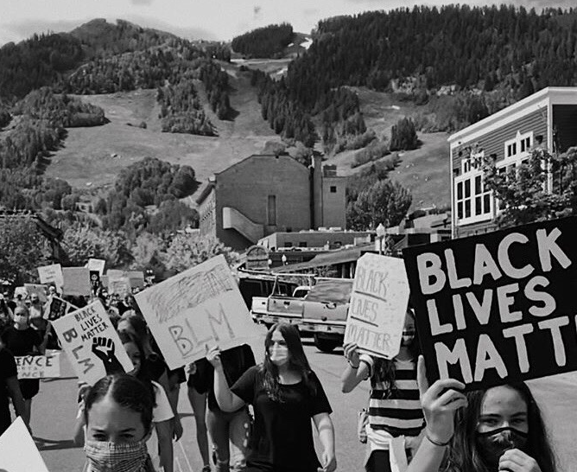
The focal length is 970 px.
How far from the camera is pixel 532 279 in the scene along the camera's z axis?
11.5 ft

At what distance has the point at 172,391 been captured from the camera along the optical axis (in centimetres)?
888

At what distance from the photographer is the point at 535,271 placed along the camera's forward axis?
3.52 metres

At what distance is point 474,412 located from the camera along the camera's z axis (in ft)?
10.9

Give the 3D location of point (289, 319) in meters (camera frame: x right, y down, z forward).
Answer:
(0.04, 2.43, 28.20)

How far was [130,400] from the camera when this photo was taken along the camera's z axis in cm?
351

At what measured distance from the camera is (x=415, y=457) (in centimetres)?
312

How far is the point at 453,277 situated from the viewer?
3451 millimetres

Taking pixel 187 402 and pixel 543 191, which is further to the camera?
pixel 543 191

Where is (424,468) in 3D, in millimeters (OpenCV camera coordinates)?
(434, 739, 3092)

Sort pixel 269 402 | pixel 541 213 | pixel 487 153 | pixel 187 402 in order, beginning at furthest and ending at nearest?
1. pixel 487 153
2. pixel 541 213
3. pixel 187 402
4. pixel 269 402

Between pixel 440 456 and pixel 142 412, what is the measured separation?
44.1 inches

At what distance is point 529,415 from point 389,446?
107 inches

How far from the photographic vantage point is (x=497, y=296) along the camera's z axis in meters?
3.49

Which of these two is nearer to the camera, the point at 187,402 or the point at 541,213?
the point at 187,402

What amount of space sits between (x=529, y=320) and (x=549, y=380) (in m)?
15.5

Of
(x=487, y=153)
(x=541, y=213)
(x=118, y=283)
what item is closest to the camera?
(x=541, y=213)

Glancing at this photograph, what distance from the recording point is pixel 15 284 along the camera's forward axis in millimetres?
66922

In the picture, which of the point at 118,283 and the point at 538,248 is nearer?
the point at 538,248

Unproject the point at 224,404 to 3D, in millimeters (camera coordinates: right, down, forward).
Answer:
(-412, 1075, 6199)

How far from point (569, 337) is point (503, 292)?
1.01 ft

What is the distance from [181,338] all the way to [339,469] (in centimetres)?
288

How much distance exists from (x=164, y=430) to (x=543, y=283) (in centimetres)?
440
